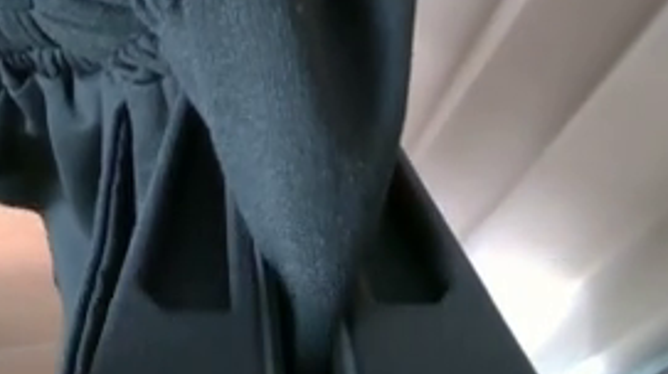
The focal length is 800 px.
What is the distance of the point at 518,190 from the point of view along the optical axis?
1116 mm

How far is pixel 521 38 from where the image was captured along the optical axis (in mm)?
1088

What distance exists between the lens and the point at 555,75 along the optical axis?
106.6 cm

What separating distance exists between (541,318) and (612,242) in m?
0.19

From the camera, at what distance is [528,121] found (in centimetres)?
113.5

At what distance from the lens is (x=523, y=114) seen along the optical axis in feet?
3.73

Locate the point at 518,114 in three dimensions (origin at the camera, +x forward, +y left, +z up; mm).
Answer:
(1146, -251, 105)

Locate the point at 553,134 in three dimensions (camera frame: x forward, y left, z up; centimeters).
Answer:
(110.0, -28.4, 7.4)

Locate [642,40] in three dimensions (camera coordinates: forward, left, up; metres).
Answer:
(0.913, -0.333, 0.164)

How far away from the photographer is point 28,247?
1.28 metres

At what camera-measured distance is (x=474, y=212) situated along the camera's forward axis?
1.28 meters

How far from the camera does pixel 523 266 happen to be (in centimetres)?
117.2

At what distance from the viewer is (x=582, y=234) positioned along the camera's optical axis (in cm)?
107.7
